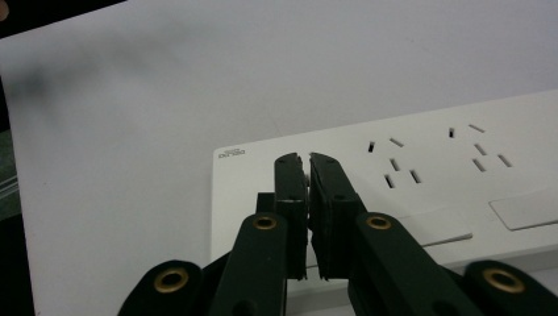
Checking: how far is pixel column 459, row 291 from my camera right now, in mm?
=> 49 mm
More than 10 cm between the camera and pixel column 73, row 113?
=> yep
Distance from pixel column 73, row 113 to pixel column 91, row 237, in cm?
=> 13.9 cm
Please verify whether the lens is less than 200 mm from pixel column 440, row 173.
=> yep
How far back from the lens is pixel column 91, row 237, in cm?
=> 16.0 cm
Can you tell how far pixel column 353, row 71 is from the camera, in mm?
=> 241 mm
